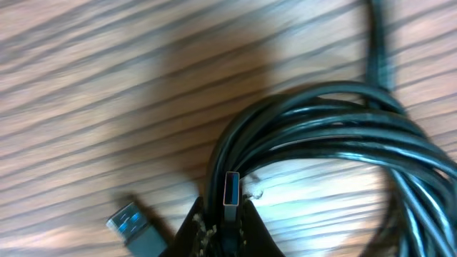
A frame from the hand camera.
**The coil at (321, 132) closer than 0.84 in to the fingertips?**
nope

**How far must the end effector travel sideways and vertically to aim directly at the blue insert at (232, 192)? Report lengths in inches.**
Slide 0.1 in right and 0.8 in up.

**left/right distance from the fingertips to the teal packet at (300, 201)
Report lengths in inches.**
I can't tell, because I don't see any teal packet.

